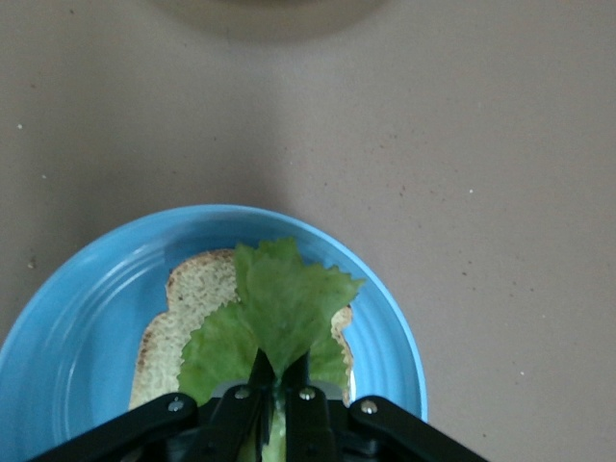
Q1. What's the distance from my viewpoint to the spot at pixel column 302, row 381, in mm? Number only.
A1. 129

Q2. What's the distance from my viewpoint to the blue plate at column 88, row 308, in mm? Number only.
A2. 170

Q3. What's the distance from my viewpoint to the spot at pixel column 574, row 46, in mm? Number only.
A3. 226

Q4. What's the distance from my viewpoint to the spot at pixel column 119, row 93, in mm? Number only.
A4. 195

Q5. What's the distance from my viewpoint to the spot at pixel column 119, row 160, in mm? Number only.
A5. 192

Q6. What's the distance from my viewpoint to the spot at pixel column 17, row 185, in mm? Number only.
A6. 186

